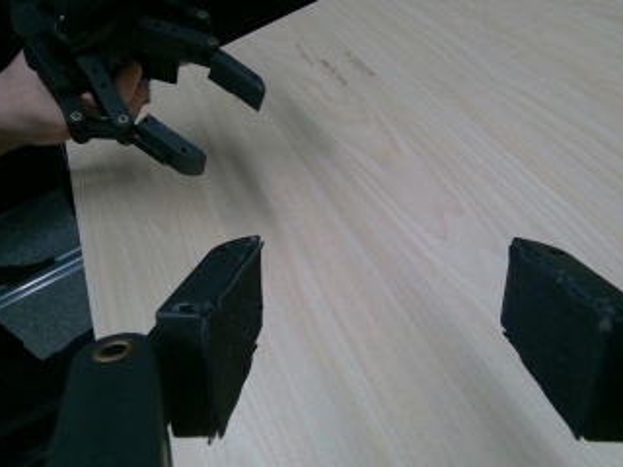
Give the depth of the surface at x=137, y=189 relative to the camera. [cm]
37.9 cm

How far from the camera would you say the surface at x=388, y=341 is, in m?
0.244 m

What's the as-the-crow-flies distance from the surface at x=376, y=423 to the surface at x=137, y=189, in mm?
280 mm

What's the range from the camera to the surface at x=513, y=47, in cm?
35.7 cm

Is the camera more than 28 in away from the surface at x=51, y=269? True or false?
true

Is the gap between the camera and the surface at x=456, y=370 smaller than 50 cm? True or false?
true

